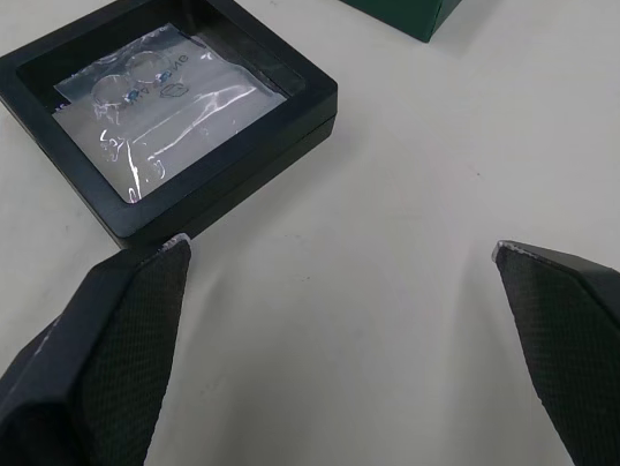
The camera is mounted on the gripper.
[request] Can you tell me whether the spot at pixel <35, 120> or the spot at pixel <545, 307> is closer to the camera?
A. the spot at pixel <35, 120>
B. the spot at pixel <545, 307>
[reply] B
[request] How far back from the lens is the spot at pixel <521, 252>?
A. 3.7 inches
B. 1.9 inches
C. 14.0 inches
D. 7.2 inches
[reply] A
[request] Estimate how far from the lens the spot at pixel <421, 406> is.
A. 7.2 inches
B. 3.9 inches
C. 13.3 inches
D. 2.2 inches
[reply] B
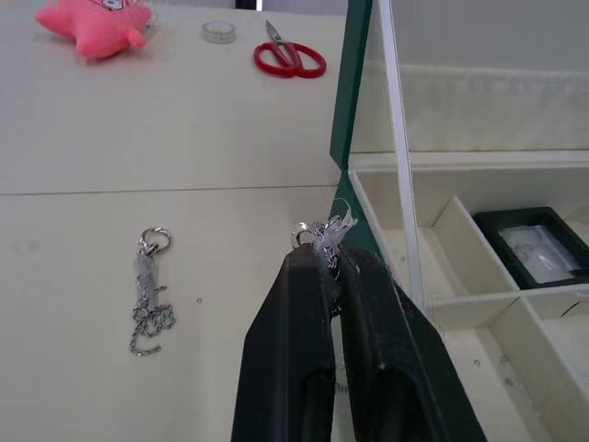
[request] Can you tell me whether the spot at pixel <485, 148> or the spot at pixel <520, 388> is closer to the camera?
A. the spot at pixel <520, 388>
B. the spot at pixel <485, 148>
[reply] A
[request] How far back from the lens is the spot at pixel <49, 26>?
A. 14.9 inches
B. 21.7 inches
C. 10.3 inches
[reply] A
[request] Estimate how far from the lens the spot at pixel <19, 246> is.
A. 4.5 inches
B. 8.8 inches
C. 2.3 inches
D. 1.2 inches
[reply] B
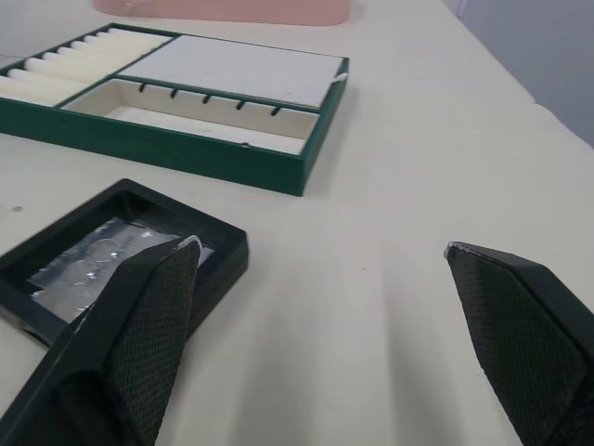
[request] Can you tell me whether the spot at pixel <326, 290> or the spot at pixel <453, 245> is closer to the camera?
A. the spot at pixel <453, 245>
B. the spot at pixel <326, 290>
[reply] A
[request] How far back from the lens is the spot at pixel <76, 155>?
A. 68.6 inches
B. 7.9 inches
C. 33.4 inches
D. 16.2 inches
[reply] B
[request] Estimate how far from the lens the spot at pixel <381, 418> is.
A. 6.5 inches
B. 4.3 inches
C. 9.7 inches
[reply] B
